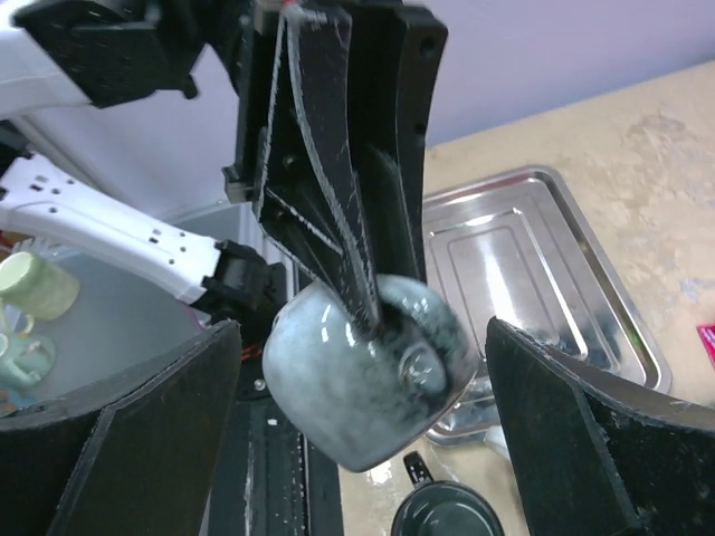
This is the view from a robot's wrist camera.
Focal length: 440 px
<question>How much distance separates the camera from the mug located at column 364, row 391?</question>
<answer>0.188 m or so.</answer>
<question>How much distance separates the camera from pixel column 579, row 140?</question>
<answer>0.633 m or so.</answer>
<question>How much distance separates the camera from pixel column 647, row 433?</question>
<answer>0.062 m or so.</answer>
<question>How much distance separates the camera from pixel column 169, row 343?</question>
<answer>0.627 m or so.</answer>
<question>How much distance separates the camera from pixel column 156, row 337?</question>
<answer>0.641 m or so.</answer>
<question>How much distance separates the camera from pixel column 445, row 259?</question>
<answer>0.584 m or so.</answer>
